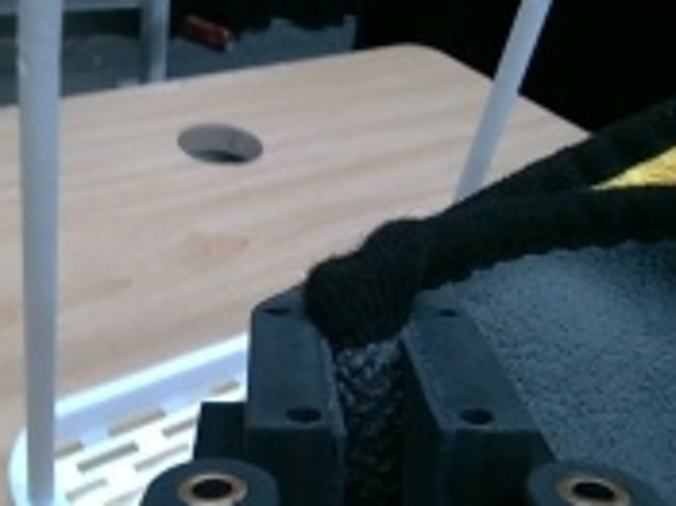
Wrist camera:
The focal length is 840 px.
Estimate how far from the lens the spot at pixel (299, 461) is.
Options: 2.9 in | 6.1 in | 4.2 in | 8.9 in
2.9 in
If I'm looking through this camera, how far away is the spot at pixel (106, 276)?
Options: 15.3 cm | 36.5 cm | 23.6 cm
36.5 cm
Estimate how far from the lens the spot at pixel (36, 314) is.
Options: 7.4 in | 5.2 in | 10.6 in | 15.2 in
7.4 in
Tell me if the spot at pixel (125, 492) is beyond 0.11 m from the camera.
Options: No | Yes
Yes
